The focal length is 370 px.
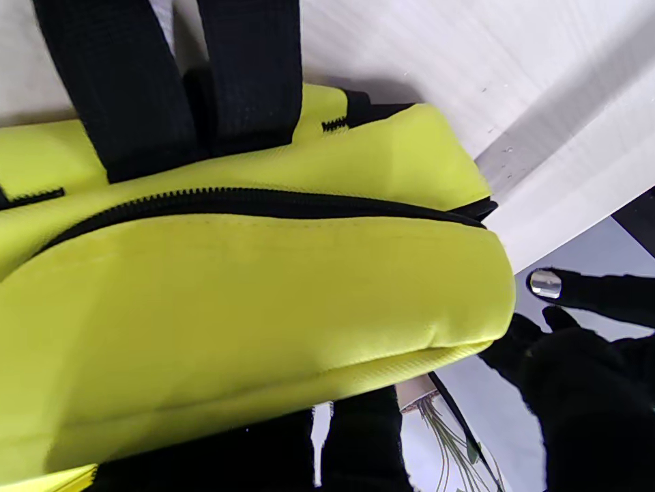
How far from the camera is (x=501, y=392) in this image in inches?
36.40

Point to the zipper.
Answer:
(276,202)

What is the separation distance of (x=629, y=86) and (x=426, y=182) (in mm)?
215

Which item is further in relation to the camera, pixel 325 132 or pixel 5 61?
pixel 325 132

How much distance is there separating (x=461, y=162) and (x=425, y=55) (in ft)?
0.139

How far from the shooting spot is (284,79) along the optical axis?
93mm

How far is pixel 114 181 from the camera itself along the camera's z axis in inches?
3.60

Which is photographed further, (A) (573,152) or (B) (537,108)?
(A) (573,152)

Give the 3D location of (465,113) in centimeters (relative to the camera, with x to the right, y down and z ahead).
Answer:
(6.7, -6.5, 19.0)

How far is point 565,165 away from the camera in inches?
13.20

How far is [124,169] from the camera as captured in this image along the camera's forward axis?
0.090 metres

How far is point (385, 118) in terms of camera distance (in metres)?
0.129

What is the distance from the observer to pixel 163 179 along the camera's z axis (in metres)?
0.091

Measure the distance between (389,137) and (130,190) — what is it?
0.082m

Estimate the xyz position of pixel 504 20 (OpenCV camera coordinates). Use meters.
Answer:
(0.067, -0.086, 0.149)

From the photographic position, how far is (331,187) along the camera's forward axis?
0.116m

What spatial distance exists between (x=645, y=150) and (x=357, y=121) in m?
0.435

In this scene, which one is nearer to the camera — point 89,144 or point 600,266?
point 89,144
